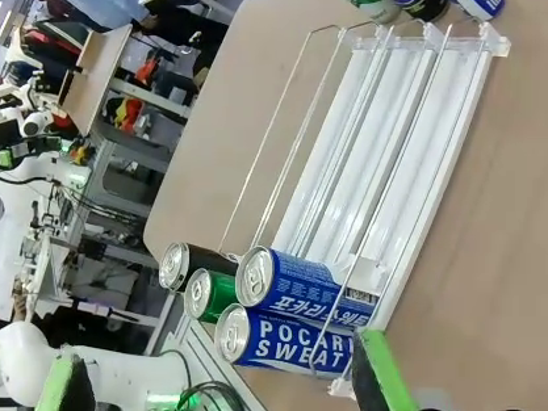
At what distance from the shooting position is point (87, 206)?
250.2 centimetres

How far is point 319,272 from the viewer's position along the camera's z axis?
1.346 ft

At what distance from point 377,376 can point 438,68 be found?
1.441 ft

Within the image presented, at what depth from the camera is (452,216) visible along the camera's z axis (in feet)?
1.389

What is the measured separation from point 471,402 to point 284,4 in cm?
74.6

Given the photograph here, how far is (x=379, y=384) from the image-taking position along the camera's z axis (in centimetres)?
11.3

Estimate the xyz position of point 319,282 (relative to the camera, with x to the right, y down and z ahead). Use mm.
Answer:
(39, 66, 402)

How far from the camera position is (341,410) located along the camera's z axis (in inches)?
17.77

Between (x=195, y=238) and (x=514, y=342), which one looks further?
(x=195, y=238)

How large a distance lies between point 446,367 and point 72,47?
410.2 centimetres

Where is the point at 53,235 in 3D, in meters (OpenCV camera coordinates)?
(-1.291, 0.171, 2.587)

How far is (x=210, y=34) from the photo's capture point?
2.309 meters

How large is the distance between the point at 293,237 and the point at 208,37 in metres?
1.946

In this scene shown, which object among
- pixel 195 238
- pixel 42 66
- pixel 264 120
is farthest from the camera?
pixel 42 66

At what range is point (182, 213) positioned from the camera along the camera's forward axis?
904mm

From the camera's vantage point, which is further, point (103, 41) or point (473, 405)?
point (103, 41)

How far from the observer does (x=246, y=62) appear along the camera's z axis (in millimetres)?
891

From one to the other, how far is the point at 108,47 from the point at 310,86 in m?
2.021

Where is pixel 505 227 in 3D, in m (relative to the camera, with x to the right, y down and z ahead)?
(0.197, 0.018, 0.374)

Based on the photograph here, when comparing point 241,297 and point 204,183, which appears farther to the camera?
point 204,183

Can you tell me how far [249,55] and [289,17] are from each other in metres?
0.121

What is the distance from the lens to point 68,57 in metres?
3.654

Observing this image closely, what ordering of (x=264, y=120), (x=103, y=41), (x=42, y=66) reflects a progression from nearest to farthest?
1. (x=264, y=120)
2. (x=103, y=41)
3. (x=42, y=66)
